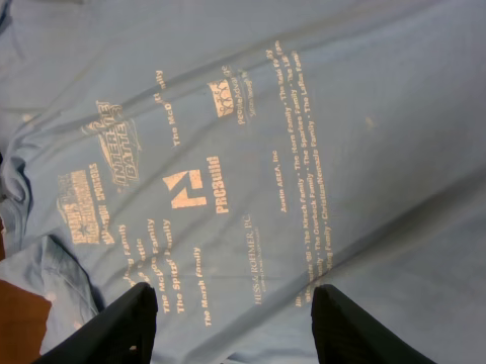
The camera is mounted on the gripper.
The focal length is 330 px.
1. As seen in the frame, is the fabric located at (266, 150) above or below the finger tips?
above
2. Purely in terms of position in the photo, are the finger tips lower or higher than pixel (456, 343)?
higher
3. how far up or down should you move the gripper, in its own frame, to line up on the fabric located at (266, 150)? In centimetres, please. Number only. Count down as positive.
2.7
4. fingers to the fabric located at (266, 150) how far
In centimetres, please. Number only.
21.3
